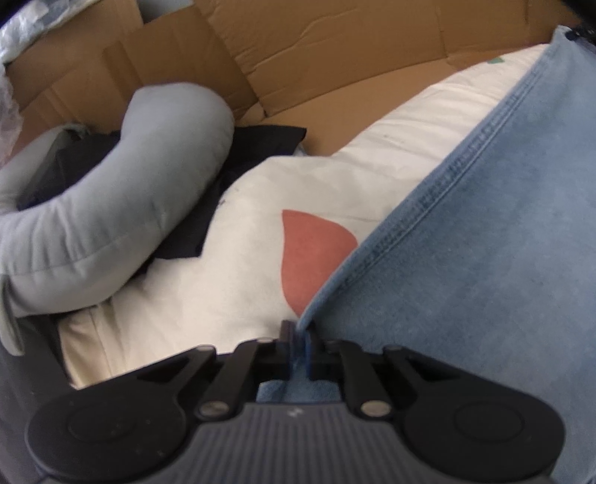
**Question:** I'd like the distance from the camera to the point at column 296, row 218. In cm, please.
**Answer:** 18.3

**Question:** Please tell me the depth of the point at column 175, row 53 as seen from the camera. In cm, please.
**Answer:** 25.7

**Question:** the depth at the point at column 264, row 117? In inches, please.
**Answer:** 15.2

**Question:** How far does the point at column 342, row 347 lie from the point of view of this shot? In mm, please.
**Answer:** 96

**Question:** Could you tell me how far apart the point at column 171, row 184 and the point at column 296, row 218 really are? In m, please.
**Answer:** 0.092

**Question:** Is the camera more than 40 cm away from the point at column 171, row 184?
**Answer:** Nope

